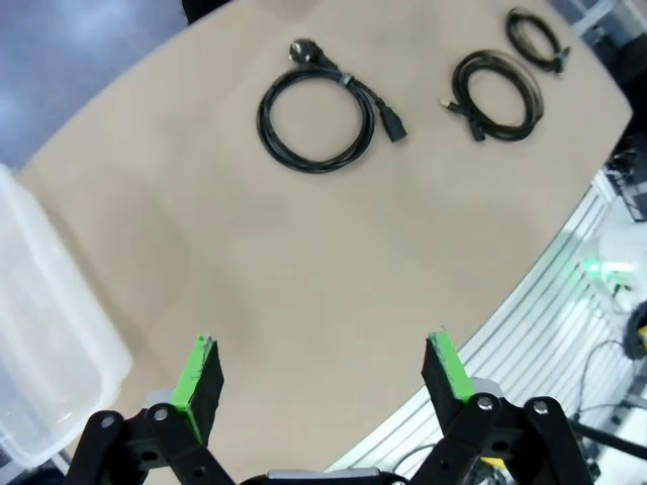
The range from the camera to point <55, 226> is 40.3 cm.
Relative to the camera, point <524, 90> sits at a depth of 50.0 cm.
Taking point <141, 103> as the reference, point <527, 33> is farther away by 9.7 cm.
